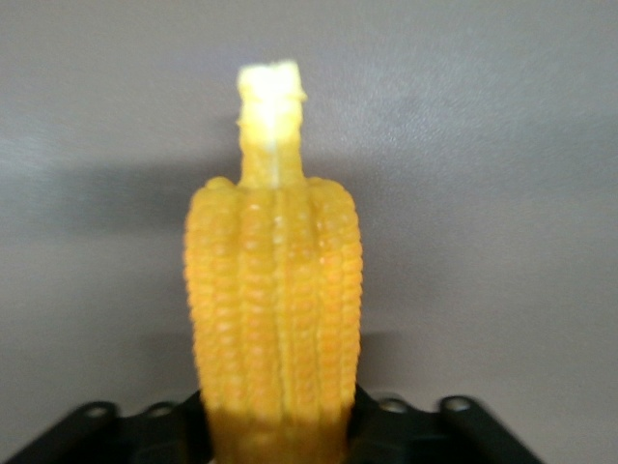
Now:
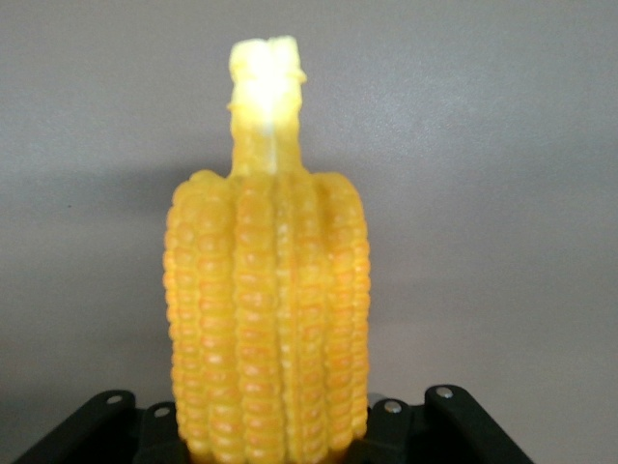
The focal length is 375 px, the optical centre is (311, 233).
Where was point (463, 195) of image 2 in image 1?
[479, 205]
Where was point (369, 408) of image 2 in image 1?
on the gripper
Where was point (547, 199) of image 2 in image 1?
[602, 207]
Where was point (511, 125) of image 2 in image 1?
[546, 99]
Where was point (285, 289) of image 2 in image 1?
moved
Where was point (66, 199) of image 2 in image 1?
out of view
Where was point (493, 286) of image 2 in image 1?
[525, 333]
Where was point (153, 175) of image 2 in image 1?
[27, 189]
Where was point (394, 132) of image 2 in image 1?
[374, 116]
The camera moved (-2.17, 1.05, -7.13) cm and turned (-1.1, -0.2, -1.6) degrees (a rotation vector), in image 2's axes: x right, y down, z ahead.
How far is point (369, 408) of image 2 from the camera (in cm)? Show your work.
Match in image 1: it moves with the camera, so can't triangulate
Depth ≈ 11.8 cm
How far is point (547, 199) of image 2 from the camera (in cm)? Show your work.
Match in image 1: (602, 207)
Lens distortion: small
Without the rotation = (602, 207) rotated by (1.1, 0.2, 1.6) degrees = (605, 208)
Parallax in x = 605 - 547 = 58 px
Pixels from centre = 605 - 311 = 294 px
Depth = (focal length * move right - pixels from centre * move ahead) / parallax = (375 * (-2.17) - 294 * (-7.13)) / 58 = (-813.75 - (-2096.22)) / 58 = 1282.47 / 58 = 22.1 cm
